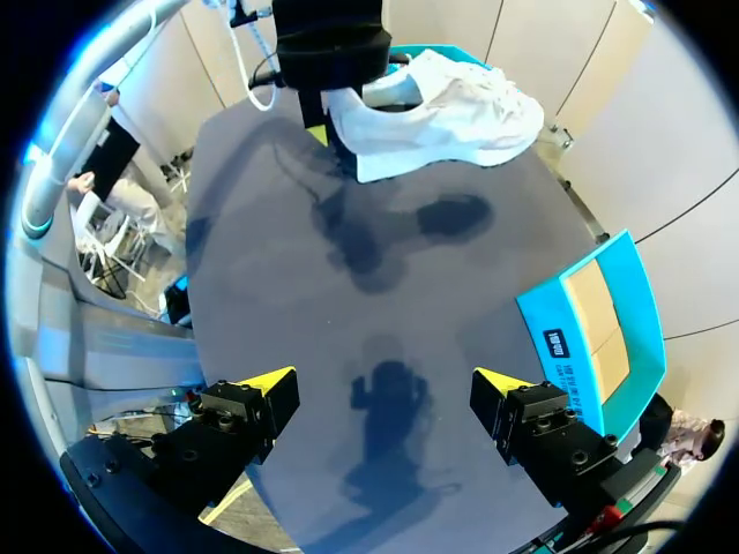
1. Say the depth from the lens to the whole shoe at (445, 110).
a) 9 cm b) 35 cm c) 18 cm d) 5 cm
c) 18 cm
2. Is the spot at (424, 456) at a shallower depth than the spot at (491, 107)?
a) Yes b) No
b) No
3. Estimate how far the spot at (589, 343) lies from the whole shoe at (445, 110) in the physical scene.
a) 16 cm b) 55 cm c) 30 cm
b) 55 cm
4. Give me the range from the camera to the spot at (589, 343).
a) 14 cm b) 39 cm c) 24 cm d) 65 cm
b) 39 cm
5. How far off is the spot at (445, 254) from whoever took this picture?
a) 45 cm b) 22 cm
a) 45 cm
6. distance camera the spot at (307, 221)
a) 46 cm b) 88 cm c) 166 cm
a) 46 cm
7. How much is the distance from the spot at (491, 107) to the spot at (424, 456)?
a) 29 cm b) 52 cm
b) 52 cm
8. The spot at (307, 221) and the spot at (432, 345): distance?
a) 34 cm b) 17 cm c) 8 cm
a) 34 cm
